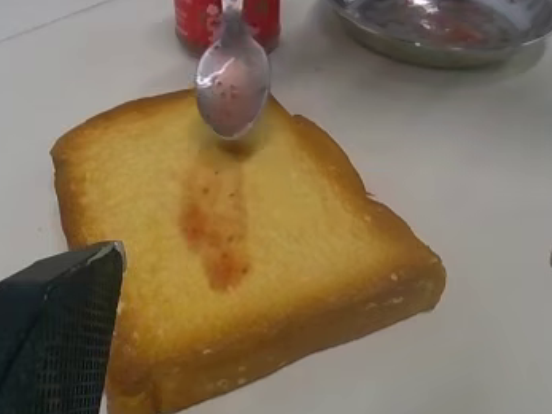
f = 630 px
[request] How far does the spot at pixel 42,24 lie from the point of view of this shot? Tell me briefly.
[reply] About 37.1 centimetres.
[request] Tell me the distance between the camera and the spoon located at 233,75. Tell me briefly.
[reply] That's 24.1 centimetres.
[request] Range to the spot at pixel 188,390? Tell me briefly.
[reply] I'd estimate 19.3 centimetres.
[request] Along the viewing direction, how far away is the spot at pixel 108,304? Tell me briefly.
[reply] I'd say 9.7 centimetres.
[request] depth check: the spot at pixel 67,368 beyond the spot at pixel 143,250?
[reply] no
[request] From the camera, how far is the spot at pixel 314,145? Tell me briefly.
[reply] I'd estimate 25.4 centimetres.
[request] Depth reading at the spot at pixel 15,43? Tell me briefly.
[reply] About 35.2 centimetres from the camera.
